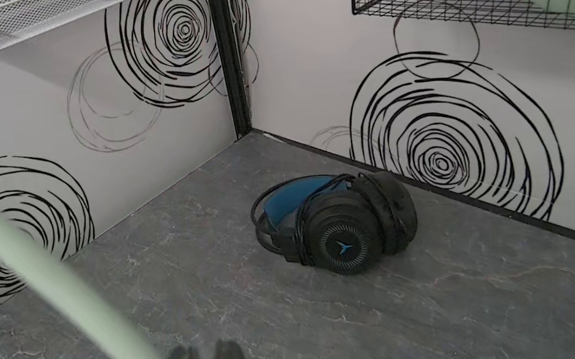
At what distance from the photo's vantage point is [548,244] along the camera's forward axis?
24.47 inches

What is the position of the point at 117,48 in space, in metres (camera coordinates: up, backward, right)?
(0.225, -0.716, -0.314)

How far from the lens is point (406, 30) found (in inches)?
26.65

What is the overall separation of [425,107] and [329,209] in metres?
0.27

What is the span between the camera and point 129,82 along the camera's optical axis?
755mm

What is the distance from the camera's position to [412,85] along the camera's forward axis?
2.349ft

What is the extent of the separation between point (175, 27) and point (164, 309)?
19.82 inches

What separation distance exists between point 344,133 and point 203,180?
11.21 inches

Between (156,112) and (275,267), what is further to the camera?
(156,112)

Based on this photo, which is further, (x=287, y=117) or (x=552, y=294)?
(x=287, y=117)

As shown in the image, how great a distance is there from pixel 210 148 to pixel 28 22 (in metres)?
0.48

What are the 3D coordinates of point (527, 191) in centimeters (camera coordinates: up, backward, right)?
(-0.8, -68.5, 32.6)

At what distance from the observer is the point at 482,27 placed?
0.61 metres

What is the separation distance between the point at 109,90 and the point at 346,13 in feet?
1.44

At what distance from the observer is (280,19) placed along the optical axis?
81.7 cm

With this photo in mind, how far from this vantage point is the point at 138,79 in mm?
769

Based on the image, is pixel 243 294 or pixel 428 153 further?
pixel 428 153

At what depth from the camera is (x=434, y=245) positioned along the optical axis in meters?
0.64

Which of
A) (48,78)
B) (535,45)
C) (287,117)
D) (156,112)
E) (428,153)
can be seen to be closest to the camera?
(535,45)

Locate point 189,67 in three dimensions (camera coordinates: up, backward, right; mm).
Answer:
(222, -853, -210)

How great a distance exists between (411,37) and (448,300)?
35.3 cm

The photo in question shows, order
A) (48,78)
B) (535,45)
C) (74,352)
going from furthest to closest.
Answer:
(48,78), (535,45), (74,352)

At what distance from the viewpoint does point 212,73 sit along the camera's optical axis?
0.91 meters
